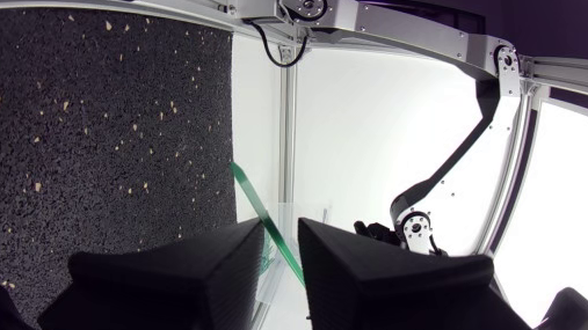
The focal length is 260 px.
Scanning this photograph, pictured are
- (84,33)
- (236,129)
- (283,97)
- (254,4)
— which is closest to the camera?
(84,33)

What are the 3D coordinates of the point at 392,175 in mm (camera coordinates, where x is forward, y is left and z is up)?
(780, -306, -34)

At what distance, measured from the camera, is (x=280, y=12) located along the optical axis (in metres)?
0.30

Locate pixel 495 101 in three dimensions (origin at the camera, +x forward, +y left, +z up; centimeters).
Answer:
(28.1, -28.3, 8.5)

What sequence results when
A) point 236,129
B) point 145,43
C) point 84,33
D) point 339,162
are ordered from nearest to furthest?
1. point 84,33
2. point 145,43
3. point 236,129
4. point 339,162

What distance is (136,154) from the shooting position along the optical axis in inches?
8.06

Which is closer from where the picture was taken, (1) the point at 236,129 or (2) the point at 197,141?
(2) the point at 197,141

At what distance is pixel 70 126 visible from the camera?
0.427 feet

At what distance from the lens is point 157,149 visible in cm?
23.4

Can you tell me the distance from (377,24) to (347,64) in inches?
17.06

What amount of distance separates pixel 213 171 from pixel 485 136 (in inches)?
15.27

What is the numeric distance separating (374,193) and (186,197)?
646 mm

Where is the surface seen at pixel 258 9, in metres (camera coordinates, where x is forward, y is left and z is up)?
(0.289, 0.044, 0.195)

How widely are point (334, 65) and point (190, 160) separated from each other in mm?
545

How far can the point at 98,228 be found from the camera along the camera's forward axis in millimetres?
162

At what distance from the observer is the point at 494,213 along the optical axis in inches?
27.72

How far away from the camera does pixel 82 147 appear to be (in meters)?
0.14

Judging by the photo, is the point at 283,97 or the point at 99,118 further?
the point at 283,97

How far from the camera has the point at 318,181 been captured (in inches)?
32.85

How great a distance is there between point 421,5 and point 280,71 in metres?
2.17

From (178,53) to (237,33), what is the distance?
0.15 meters

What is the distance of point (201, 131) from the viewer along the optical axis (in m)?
0.31

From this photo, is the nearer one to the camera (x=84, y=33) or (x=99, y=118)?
(x=84, y=33)
